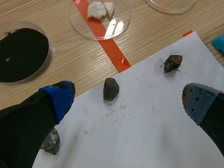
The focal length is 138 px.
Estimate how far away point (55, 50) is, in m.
0.191
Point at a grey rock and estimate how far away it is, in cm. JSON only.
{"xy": [51, 141], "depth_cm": 14.3}
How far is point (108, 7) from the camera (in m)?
0.203
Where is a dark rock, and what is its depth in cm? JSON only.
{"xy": [111, 89], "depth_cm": 16.0}
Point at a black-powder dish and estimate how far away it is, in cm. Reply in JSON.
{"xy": [22, 52], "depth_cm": 18.5}
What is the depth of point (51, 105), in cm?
8.9
